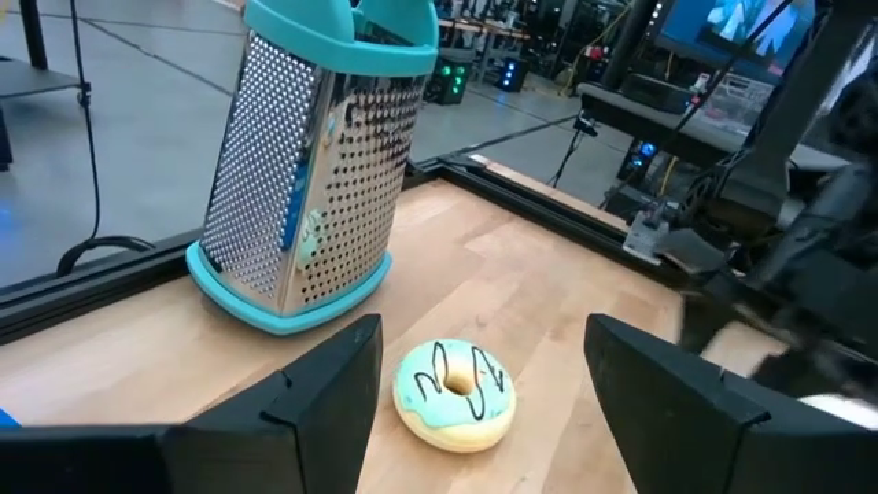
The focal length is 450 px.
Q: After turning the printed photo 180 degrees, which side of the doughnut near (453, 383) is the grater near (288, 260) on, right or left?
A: right
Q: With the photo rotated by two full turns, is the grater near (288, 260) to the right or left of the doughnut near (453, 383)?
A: left
